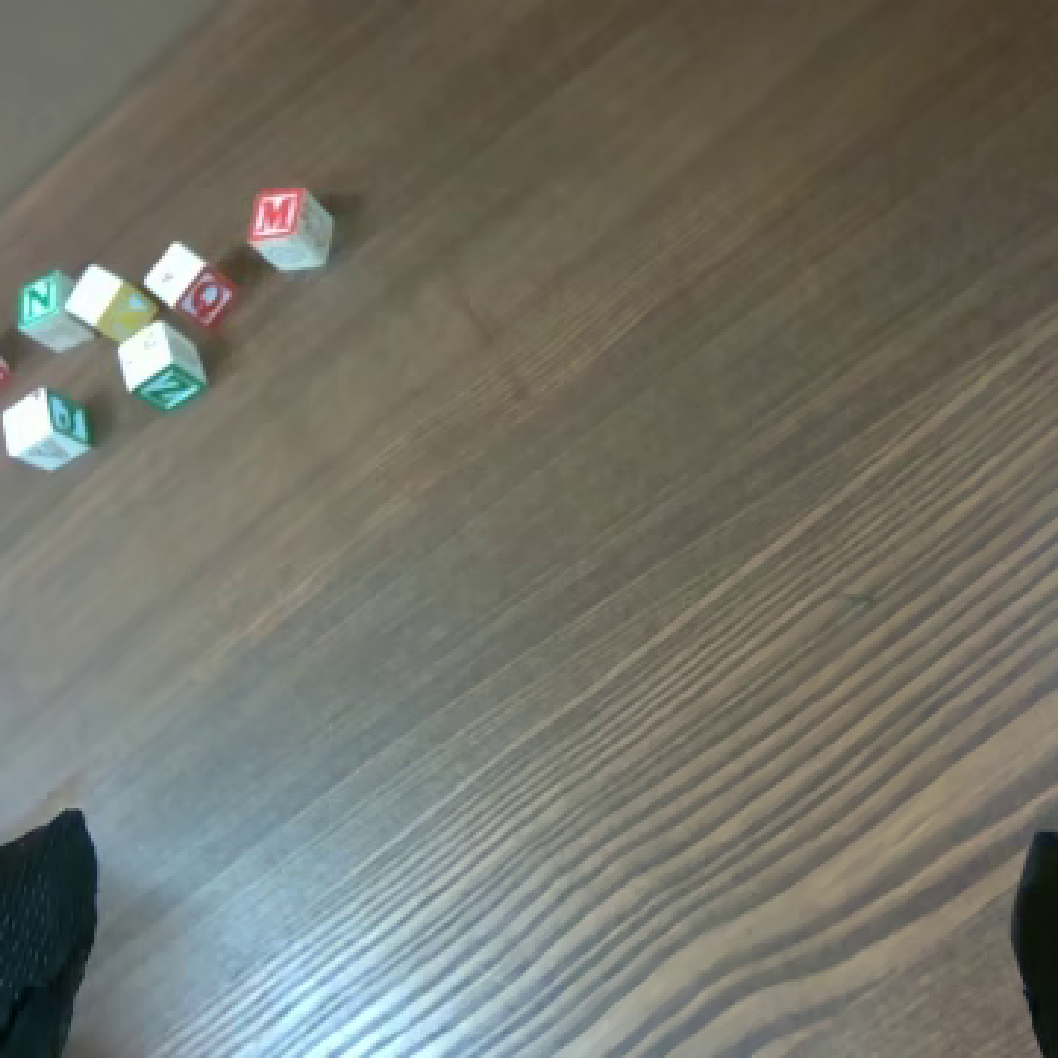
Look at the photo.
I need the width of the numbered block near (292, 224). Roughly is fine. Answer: It measures about 4 cm.
